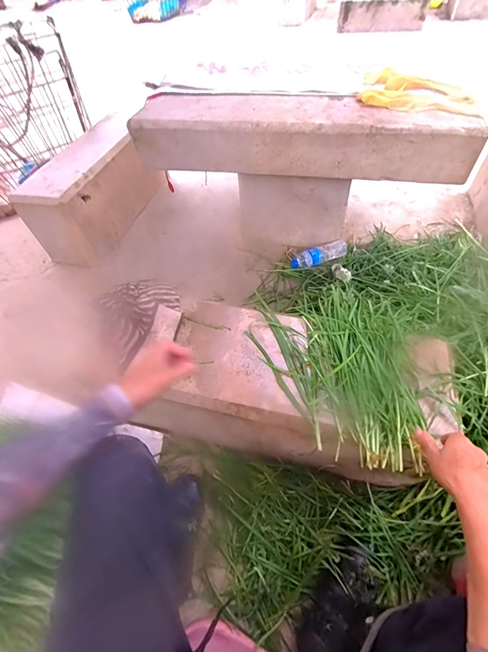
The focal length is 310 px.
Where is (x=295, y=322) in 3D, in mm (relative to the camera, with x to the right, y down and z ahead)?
(118, -8, 699)

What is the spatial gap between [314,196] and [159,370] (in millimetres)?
898

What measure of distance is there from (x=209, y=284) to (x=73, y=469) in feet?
2.998

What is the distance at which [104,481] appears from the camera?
0.388 m

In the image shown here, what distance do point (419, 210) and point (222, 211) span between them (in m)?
0.972

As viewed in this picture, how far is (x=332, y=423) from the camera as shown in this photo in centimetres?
56.5

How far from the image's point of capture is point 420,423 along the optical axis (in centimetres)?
52.1

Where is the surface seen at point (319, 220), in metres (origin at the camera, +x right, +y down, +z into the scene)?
(0.285, -0.399, 1.156)

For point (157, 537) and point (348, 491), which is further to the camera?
point (348, 491)

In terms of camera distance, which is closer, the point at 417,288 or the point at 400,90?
the point at 400,90

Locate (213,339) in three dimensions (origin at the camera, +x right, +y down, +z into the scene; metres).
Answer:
(-0.069, 0.031, 0.694)

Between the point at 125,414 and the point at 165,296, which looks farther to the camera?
the point at 165,296

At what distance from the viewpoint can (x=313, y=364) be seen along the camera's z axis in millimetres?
627

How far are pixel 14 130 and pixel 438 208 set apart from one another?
234.3 centimetres

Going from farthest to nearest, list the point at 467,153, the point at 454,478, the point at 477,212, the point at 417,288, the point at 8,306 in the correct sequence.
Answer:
the point at 477,212 → the point at 8,306 → the point at 417,288 → the point at 467,153 → the point at 454,478

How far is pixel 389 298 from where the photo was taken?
971mm

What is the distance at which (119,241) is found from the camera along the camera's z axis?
58.59 inches

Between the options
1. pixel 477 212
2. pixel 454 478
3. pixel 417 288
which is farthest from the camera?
pixel 477 212

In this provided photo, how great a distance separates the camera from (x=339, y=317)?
0.665 meters

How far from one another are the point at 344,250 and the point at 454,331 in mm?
560

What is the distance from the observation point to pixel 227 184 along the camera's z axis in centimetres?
169.4

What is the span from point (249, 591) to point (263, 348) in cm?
51.5

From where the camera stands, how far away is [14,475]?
0.334 m
